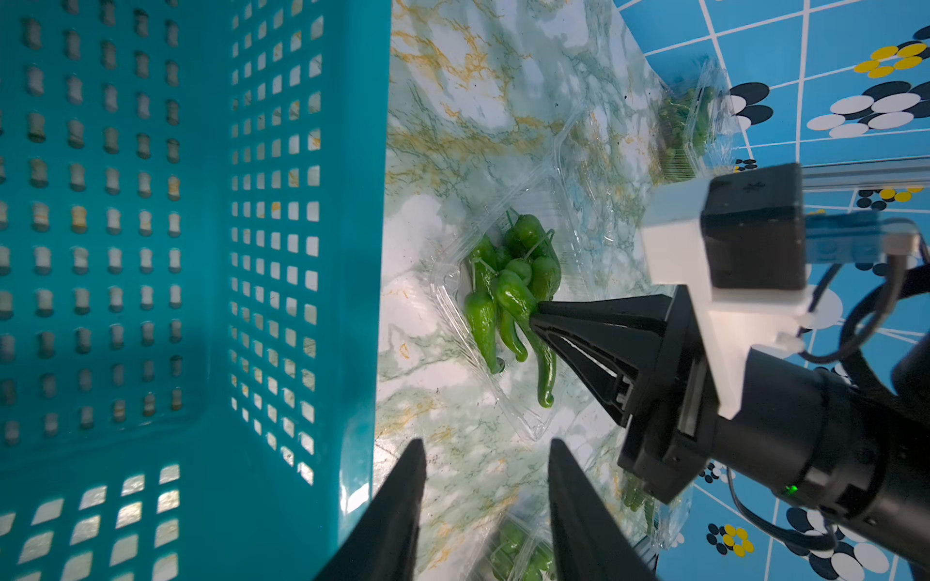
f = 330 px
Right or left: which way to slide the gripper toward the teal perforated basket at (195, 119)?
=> left
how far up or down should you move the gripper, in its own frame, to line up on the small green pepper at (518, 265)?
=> 2.1 centimetres down
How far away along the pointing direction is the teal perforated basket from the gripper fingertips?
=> about 10.2 centimetres
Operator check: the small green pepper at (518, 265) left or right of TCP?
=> right
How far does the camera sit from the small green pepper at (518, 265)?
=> about 25.5 centimetres
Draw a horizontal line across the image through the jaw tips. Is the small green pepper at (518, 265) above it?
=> yes
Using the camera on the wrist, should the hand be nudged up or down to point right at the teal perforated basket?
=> up
